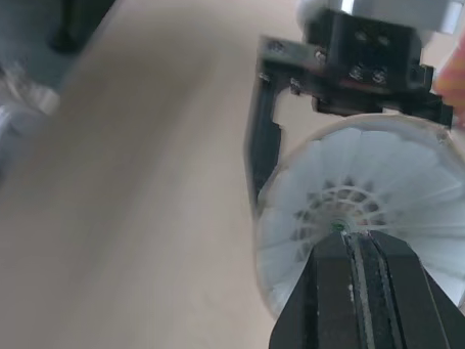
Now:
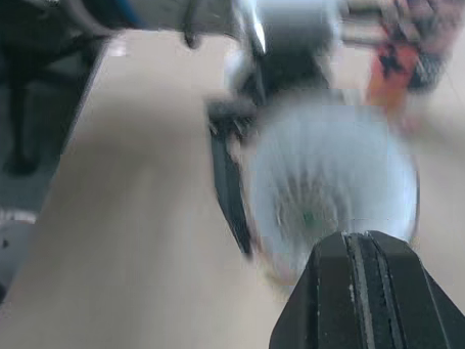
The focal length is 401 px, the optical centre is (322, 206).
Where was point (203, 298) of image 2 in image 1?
[197, 265]
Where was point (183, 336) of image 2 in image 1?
[163, 304]
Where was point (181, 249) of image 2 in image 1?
[187, 200]
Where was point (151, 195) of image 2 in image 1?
[170, 128]
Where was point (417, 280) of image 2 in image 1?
on the gripper
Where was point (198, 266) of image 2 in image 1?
[201, 226]
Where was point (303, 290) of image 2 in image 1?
on the gripper
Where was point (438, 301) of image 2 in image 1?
on the gripper
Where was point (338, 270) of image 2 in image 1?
on the gripper
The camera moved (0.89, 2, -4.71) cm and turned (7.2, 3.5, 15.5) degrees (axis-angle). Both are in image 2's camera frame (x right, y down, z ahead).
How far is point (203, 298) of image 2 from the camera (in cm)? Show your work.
In image 1: (197, 265)
Lens distortion: small
Corrected for the turn = (197, 265) rotated by (-7.2, -3.5, -15.5) degrees = (194, 356)
Shift in y = 356 − 298 = 58 px
Pixels from centre = 356 − 206 = 150 px
Depth = (focal length × move down − pixels from centre × move ahead) ÷ shift = (401 × 2 − 150 × (-4.71)) ÷ 58 = (802 − (-706.5)) ÷ 58 = 1508.5 ÷ 58 = 26.0 cm
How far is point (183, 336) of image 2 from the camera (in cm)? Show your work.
In image 1: (163, 304)
Lens distortion: small
Corrected for the turn = (163, 304) rotated by (-7.2, -3.5, -15.5) degrees = (168, 408)
Shift in y = 408 − 336 = 72 px
Pixels from centre = 408 − 206 = 202 px
Depth = (focal length × move down − pixels from centre × move ahead) ÷ shift = (401 × 2 − 202 × (-4.71)) ÷ 72 = (802 − (-951.42)) ÷ 72 = 1753.42 ÷ 72 = 24.4 cm
